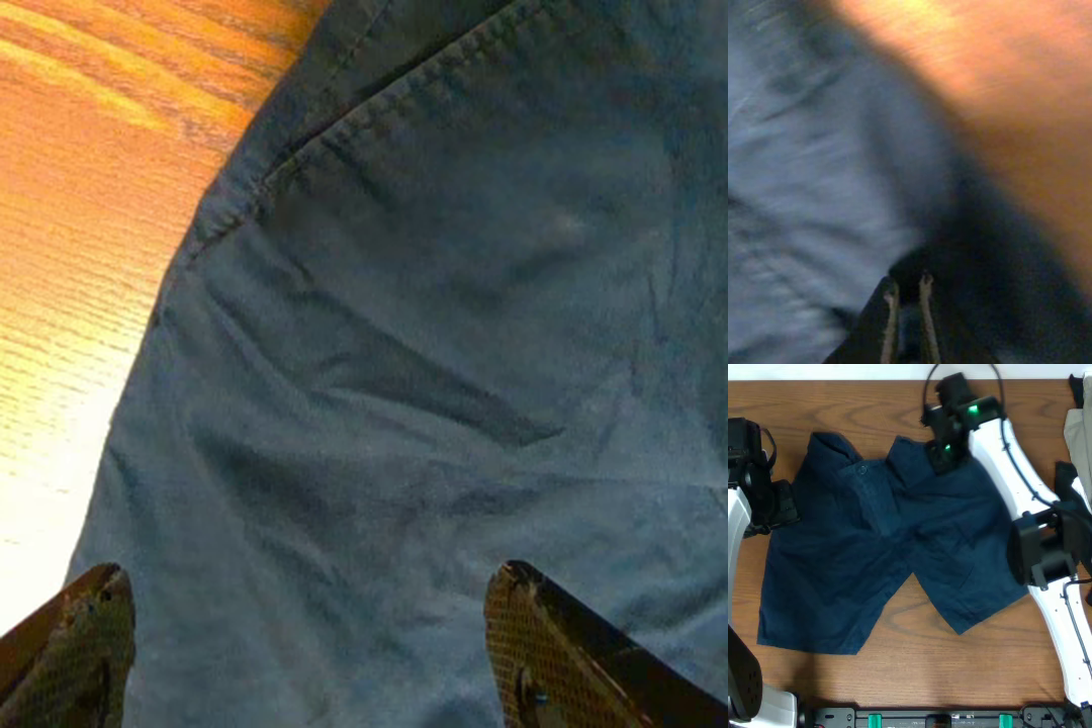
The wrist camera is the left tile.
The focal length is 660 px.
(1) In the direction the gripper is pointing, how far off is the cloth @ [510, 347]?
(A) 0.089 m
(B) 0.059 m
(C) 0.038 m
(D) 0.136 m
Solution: (D) 0.136 m
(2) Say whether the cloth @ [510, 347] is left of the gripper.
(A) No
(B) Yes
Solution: (A) No
